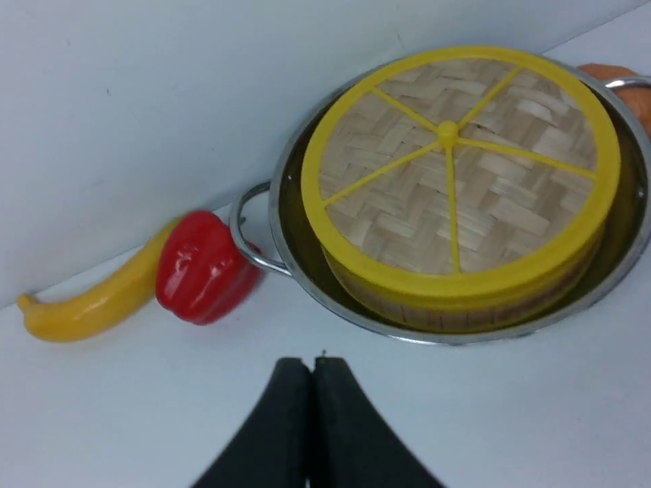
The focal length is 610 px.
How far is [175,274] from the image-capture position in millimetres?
460

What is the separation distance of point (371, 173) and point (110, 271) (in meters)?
0.26

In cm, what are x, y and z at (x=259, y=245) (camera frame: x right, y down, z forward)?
(-5.5, 0.1, 50.9)

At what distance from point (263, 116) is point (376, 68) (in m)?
0.10

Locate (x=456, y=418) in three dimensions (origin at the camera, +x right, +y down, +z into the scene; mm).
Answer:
(89, 119, 421)

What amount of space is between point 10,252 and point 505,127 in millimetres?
393

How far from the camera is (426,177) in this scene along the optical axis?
41.4 centimetres

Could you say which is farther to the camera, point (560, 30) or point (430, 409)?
point (560, 30)

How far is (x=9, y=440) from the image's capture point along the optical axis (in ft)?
1.51

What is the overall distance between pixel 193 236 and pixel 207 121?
94 mm

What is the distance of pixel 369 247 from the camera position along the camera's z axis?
408 millimetres

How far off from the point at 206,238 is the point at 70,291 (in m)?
0.16

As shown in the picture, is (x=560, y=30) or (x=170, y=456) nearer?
(x=170, y=456)

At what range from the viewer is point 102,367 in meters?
0.48

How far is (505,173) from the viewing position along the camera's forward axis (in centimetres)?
40.5

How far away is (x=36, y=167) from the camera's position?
0.44 metres

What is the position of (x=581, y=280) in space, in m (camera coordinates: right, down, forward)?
(0.164, 0.023, 0.401)

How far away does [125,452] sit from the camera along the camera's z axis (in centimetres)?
44.2

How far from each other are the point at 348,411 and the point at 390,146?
35.1 centimetres

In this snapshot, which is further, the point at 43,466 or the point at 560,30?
the point at 560,30

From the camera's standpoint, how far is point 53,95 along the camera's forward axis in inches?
16.19
